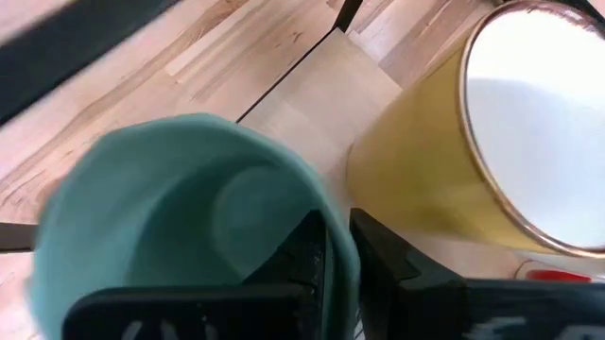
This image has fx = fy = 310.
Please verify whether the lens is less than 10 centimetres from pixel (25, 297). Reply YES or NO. NO
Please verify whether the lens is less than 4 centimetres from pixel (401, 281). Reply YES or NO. NO
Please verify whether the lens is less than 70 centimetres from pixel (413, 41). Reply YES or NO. YES
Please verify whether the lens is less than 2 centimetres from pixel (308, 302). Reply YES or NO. NO
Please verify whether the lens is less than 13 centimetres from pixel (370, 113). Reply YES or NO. NO
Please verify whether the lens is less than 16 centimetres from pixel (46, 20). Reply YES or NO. NO
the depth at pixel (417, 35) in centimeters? 30.6
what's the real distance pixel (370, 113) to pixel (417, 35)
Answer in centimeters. 14.3
